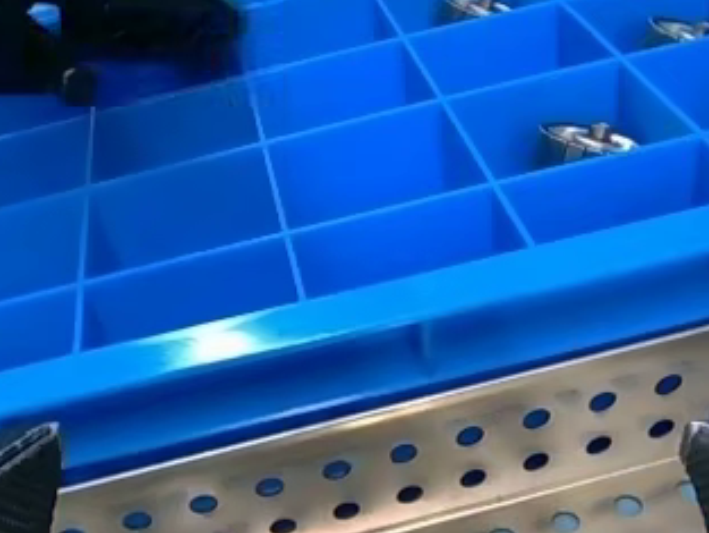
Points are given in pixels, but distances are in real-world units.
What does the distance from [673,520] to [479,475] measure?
45 mm

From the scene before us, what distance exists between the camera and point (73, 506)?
182 millimetres

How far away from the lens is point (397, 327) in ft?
0.60

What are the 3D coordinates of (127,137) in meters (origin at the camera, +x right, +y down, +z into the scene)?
(-0.080, -0.045, 0.315)

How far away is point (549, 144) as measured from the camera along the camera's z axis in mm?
272

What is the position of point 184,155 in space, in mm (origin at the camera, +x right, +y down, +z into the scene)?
(-61, -39, 322)

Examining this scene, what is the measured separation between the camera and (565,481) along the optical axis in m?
0.21

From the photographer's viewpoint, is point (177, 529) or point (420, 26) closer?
point (177, 529)

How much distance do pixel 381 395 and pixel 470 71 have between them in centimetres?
17.3

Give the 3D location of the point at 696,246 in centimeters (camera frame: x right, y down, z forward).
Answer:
(6.9, -0.4, 18.9)

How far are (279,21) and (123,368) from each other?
215 mm

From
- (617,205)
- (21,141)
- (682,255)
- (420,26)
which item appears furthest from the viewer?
(420,26)

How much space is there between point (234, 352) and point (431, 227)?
85 millimetres

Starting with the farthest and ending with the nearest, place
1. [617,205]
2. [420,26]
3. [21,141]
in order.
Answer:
[420,26], [21,141], [617,205]

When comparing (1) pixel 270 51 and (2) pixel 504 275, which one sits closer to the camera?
(2) pixel 504 275

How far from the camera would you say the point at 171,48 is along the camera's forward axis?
311mm

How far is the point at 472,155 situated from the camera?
254 millimetres

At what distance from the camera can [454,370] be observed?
19.4 centimetres

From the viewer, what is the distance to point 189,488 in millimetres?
187

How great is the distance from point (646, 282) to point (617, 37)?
6.47 inches

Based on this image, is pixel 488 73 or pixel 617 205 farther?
pixel 488 73

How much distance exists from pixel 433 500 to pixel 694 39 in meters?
0.17

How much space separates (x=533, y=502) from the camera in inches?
8.38
